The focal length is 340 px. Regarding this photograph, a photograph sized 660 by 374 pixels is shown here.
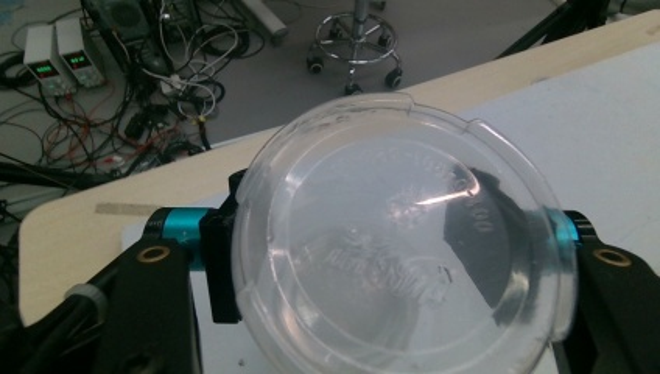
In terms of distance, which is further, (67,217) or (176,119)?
(176,119)

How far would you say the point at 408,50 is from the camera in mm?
1455

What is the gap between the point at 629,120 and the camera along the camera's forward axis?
0.415 metres

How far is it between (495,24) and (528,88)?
143.0 cm

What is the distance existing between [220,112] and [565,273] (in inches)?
51.65

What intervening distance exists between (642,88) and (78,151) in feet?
4.826

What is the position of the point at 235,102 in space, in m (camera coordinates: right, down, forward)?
(-0.361, -0.325, 1.291)

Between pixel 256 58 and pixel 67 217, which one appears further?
pixel 256 58

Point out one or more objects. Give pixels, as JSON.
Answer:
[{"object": "clear round plastic cup", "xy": [405, 194]}]

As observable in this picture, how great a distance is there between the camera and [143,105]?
4.050 ft

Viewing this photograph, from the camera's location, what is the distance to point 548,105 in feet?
1.385

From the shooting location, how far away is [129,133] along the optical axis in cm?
118.1

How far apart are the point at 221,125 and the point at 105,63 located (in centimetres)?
61.3

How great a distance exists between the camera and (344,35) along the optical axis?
1.402 meters

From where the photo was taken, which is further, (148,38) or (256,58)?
(256,58)

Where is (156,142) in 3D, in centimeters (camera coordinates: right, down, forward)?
(-61.5, -15.7, 119.0)

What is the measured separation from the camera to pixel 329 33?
4.676ft

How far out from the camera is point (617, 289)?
0.061 m
